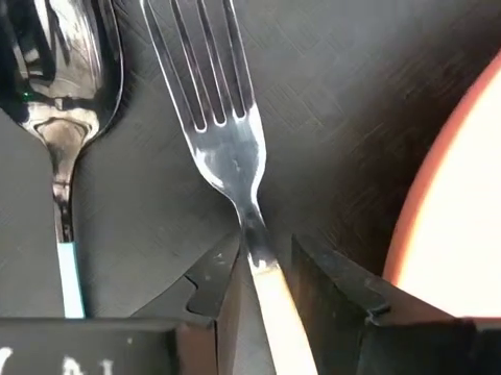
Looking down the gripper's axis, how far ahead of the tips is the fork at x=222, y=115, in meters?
0.011m.
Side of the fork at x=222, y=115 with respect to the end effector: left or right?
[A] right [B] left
B
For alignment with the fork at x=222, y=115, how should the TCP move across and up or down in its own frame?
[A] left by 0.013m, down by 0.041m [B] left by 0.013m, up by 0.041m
B
